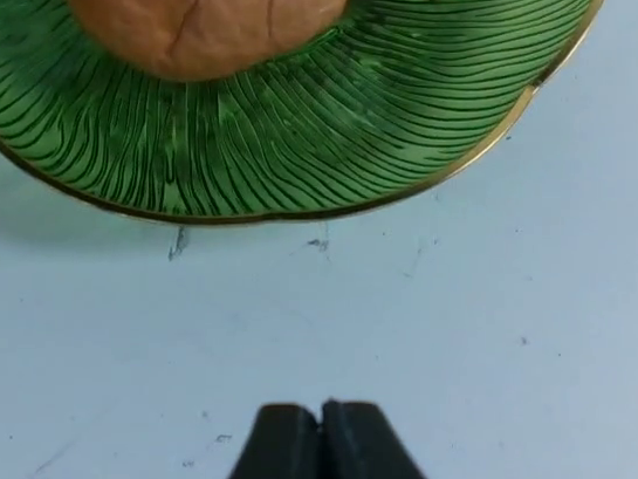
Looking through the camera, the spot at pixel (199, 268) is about 34.6 centimetres away.
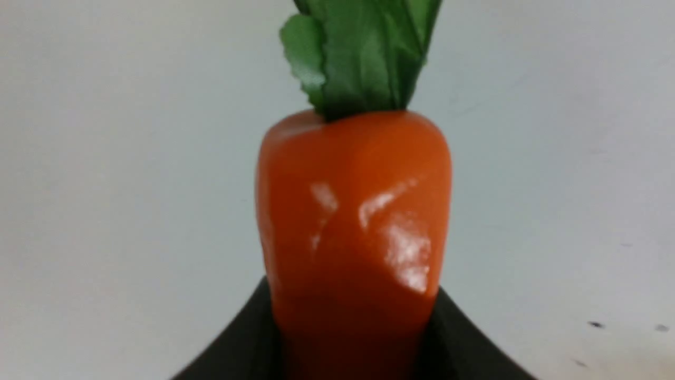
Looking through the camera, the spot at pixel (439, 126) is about 22.7 centimetres away.
